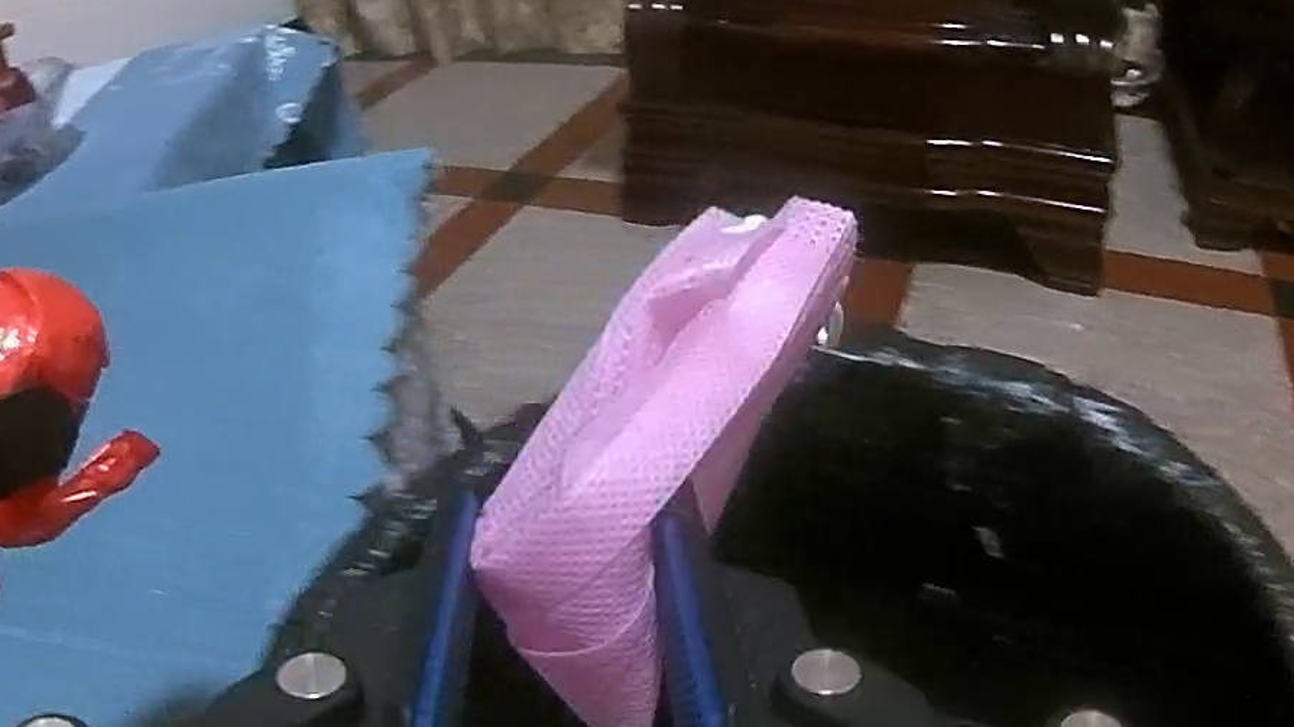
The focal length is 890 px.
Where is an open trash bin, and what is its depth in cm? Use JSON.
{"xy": [1216, 596], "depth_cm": 22.5}
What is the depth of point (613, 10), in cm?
228.4
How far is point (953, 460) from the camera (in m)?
0.31
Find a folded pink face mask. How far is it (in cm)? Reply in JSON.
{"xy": [667, 422], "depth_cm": 13.1}
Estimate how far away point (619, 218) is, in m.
1.57
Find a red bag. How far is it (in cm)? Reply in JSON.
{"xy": [9, 364], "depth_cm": 15.0}
